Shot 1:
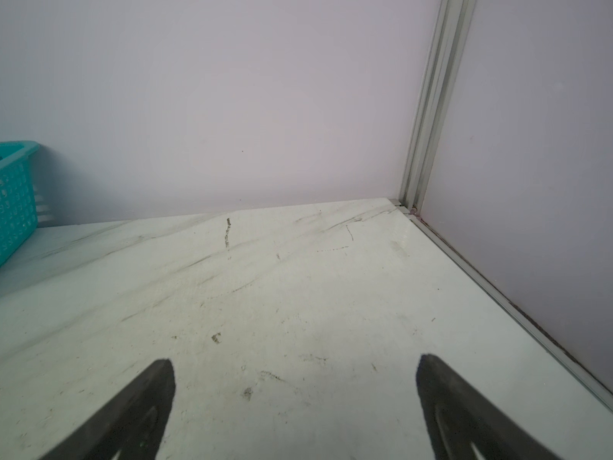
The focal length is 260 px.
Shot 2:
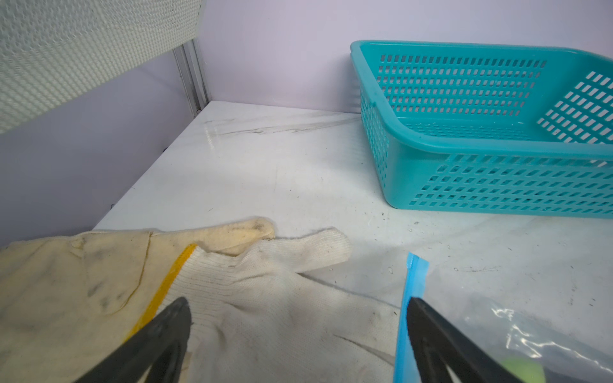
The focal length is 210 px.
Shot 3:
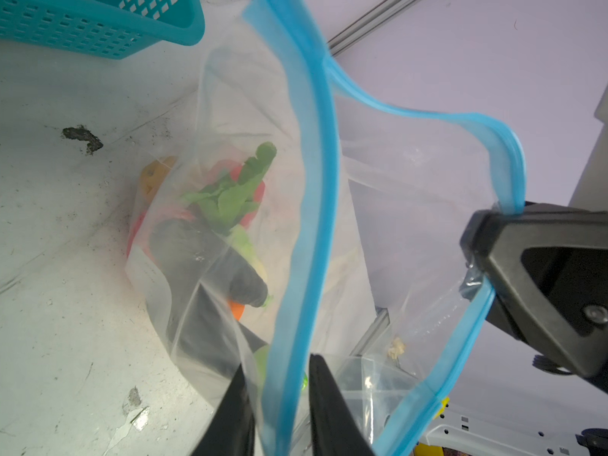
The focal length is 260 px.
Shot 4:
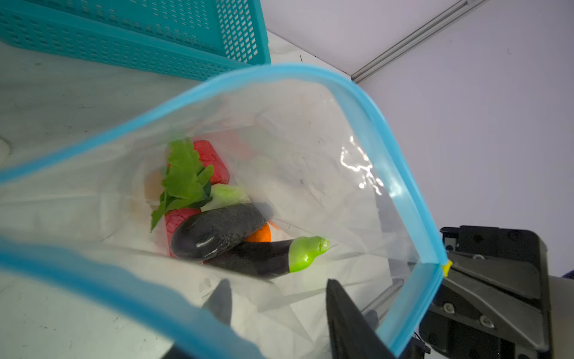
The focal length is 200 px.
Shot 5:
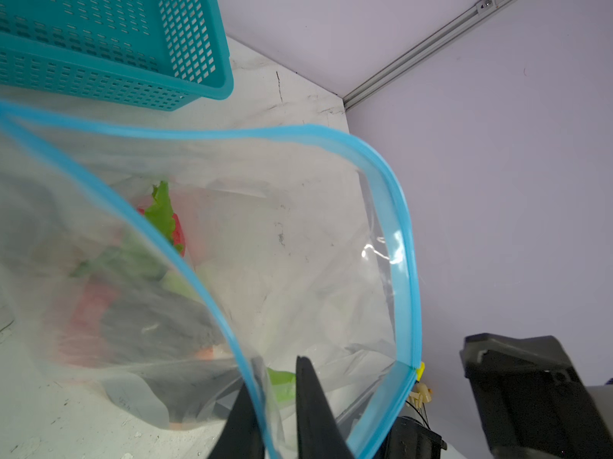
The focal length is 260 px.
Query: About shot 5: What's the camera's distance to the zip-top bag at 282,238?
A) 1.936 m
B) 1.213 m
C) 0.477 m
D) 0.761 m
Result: C) 0.477 m
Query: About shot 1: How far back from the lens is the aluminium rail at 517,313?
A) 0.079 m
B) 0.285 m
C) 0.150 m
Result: B) 0.285 m
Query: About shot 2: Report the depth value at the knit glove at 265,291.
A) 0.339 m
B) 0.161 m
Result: B) 0.161 m
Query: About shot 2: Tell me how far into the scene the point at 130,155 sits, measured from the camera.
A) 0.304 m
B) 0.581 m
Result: A) 0.304 m
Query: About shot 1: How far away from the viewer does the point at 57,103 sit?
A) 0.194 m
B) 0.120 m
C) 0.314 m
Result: C) 0.314 m
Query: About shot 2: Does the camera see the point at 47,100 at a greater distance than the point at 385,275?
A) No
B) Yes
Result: A) No
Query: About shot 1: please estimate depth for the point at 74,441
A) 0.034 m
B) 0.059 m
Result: B) 0.059 m
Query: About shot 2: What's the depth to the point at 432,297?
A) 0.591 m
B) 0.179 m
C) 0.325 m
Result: B) 0.179 m
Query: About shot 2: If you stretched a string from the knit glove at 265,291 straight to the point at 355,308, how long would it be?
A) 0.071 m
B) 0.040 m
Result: A) 0.071 m
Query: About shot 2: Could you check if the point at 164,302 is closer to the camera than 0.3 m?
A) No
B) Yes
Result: B) Yes
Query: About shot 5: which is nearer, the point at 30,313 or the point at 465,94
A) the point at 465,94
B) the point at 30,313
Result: B) the point at 30,313
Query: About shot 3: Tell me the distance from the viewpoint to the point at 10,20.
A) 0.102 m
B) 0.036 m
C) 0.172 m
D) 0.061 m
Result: C) 0.172 m
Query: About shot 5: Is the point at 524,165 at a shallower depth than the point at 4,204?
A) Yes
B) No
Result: B) No
